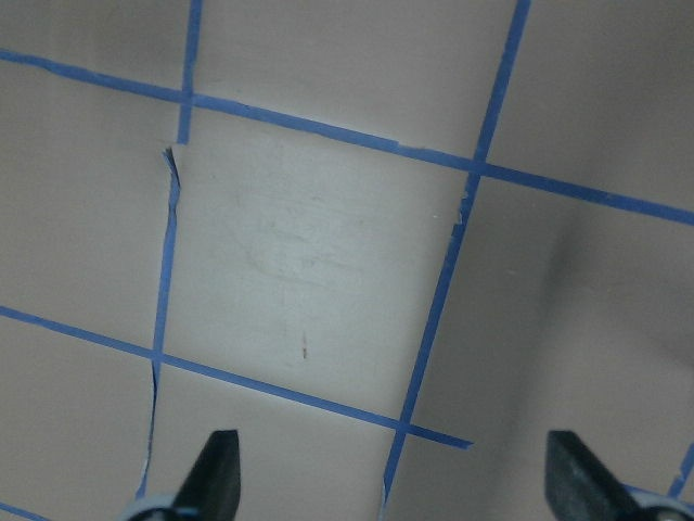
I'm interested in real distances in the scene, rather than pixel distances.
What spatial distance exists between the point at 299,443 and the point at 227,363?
0.103 m

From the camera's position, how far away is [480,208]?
1.315 ft

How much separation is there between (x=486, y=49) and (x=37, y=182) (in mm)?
398

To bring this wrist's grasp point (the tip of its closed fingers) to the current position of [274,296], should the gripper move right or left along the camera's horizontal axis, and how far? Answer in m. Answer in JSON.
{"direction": "left", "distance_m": 0.079}

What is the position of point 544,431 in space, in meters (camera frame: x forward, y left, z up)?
(0.440, -0.171, -0.148)

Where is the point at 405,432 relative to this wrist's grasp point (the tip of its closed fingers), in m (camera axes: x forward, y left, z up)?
(0.300, -0.038, -0.098)

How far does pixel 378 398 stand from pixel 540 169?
0.239 metres

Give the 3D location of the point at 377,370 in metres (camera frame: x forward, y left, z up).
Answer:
(0.448, -0.025, -0.096)

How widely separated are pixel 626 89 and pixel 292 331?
32.6 centimetres

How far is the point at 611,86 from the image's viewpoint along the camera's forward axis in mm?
366

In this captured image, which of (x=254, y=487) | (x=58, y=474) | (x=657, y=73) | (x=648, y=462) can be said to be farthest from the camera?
(x=58, y=474)

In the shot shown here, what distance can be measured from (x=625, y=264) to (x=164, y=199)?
0.384 meters

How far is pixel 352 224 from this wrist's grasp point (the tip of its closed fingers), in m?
0.274

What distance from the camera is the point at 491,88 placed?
378 millimetres

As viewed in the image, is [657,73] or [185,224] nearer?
[657,73]

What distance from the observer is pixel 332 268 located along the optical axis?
43.1 cm

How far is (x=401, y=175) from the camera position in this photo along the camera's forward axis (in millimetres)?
403

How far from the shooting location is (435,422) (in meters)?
0.453

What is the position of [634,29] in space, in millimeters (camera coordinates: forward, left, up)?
(355, -202, 165)

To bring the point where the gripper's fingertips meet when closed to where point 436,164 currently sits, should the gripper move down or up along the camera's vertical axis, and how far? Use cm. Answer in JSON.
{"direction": "up", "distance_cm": 13.5}

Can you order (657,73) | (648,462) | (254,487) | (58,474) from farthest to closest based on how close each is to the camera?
(58,474)
(254,487)
(648,462)
(657,73)

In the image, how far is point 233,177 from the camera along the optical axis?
1.388ft

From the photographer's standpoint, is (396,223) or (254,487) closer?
(396,223)

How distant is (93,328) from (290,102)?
0.285 m

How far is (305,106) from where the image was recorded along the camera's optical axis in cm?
40.0

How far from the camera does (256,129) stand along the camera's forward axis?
0.410m

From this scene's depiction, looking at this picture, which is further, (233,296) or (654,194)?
(233,296)
